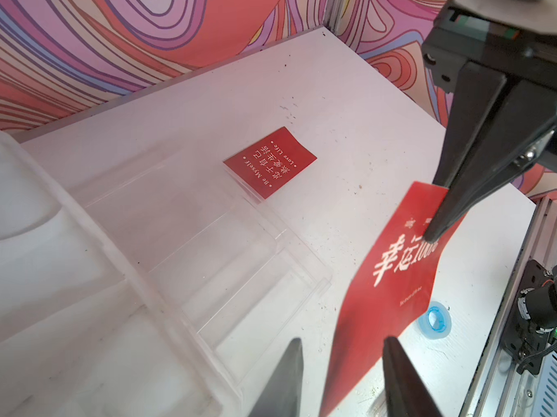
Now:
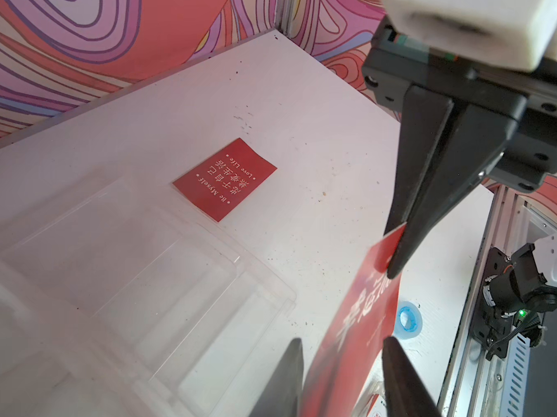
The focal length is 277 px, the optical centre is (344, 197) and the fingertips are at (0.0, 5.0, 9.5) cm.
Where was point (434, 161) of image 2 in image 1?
[481, 133]
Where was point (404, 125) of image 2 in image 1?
[456, 99]
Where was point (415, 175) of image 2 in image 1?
[462, 145]
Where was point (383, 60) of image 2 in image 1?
[443, 38]
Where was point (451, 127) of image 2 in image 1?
[501, 101]
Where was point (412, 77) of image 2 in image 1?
[469, 54]
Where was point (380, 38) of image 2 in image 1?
[443, 18]
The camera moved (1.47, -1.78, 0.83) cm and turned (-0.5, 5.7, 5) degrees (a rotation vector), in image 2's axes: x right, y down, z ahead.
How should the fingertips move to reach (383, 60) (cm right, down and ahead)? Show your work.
Same point in image 1: (443, 38)
Lens distortion: small
With the camera's turn undone = (443, 38) rotated by (0.5, -5.7, -5) degrees = (400, 33)
Shift in y = 33 - 60 = -27 px
Pixels from centre = 33 - 197 = -164 px
Depth = (focal length × move down - pixels from centre × move ahead) / shift = (277 × (-1.78) - (-164) × 0.83) / (-27) = (-493.06 - (-136.12)) / (-27) = -356.94 / (-27) = 13.2 cm
Right of the camera ≈ 1.9 cm
Down from the camera ≈ -6.1 cm
From the fingertips = (right, down, depth) - fingertips = (1.9, -6.1, 13.2) - (0.0, 5.0, 9.5) = (1.9, -11.1, 3.7) cm
Between the fingers? no
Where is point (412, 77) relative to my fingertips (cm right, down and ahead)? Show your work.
Same point in image 1: (469, 54)
Lens distortion: small
With the camera's turn undone = (469, 54) rotated by (0.5, -5.7, -5) degrees = (425, 47)
Shift in y = 47 - 77 = -30 px
Pixels from centre = 47 - 197 = -150 px
Depth = (focal length × move down - pixels from centre × move ahead) / shift = (277 × (-1.78) - (-150) × 0.83) / (-30) = (-493.06 - (-124.5)) / (-30) = -368.56 / (-30) = 12.3 cm
Right of the camera ≈ 3.0 cm
Down from the camera ≈ -5.0 cm
From the fingertips = (right, down, depth) - fingertips = (3.0, -5.0, 12.3) - (0.0, 5.0, 9.5) = (3.0, -10.0, 2.8) cm
Between the fingers? no
